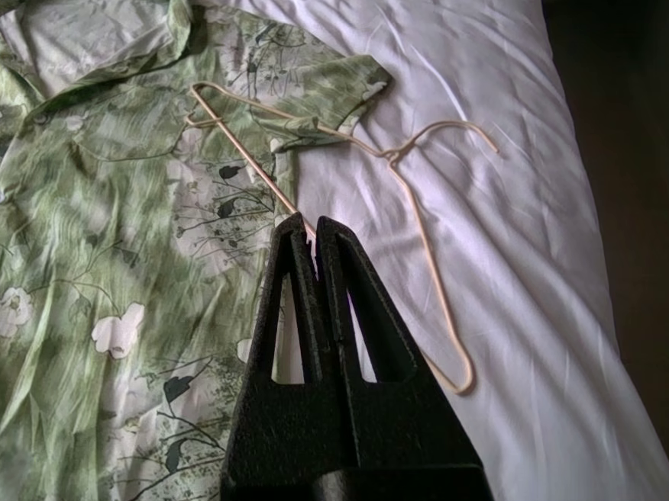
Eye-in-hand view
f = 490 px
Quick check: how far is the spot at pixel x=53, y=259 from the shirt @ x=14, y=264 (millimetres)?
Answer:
About 31 millimetres
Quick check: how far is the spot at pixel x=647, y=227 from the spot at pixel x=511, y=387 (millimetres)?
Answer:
About 1125 millimetres
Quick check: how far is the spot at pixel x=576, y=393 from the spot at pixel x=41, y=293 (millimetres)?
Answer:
About 415 millimetres
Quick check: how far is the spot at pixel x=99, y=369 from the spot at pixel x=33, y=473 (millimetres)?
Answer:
About 77 millimetres
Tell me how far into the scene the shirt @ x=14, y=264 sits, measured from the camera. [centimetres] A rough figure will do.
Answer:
About 38 centimetres
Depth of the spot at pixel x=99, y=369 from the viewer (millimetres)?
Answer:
About 338 millimetres
